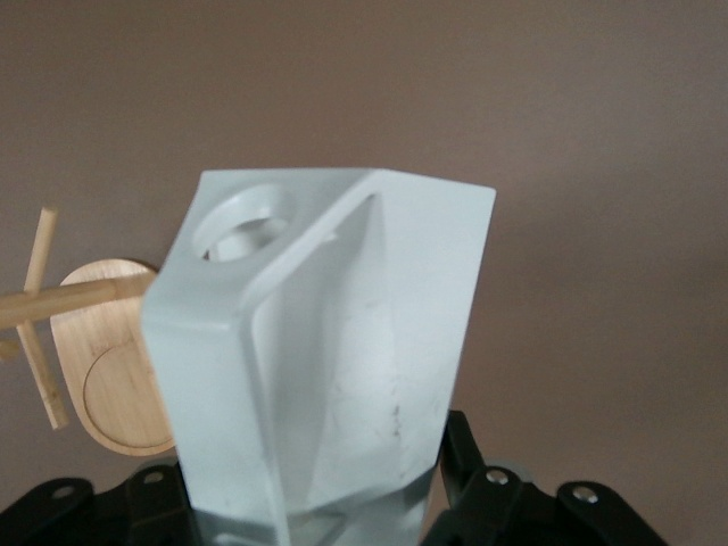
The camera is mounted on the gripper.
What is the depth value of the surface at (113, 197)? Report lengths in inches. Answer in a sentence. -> The camera sees the surface at (113, 197) at a depth of 18.7 inches.
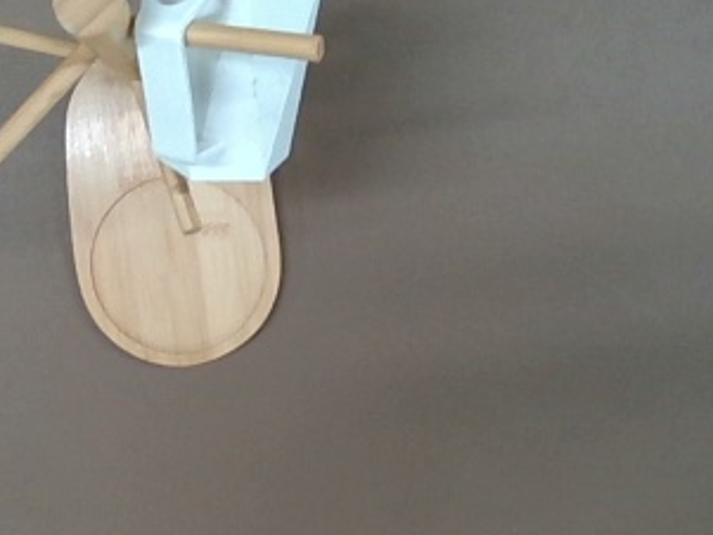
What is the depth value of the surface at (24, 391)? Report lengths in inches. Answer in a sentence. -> The camera sees the surface at (24, 391) at a depth of 24.3 inches.
